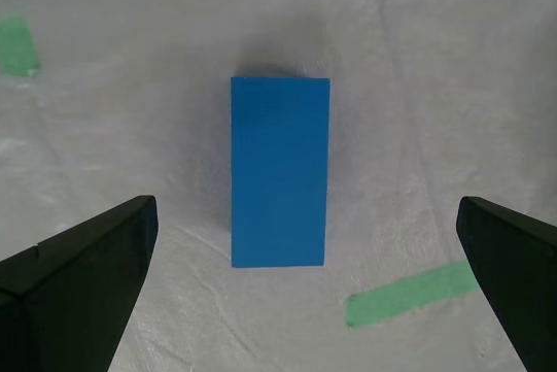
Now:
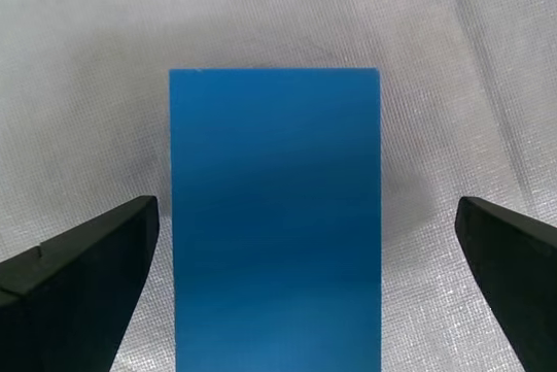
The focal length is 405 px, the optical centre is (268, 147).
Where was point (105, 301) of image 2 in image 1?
on the gripper
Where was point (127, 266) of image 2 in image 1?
on the gripper
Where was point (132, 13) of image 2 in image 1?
[196, 32]
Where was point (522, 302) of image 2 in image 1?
on the gripper
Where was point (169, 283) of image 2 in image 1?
[214, 187]
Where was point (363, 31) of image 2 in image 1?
[328, 47]
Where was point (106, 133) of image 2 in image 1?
[180, 101]
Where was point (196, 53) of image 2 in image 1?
[232, 56]
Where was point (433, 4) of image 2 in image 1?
[369, 32]
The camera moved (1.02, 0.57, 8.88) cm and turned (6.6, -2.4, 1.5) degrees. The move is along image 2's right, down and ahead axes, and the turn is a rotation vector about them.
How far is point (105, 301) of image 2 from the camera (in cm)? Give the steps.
Same point in image 1: it moves with the camera, so can't triangulate
Estimated depth ≈ 7.9 cm
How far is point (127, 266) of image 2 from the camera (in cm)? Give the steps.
Same point in image 1: it moves with the camera, so can't triangulate
Estimated depth ≈ 8.8 cm
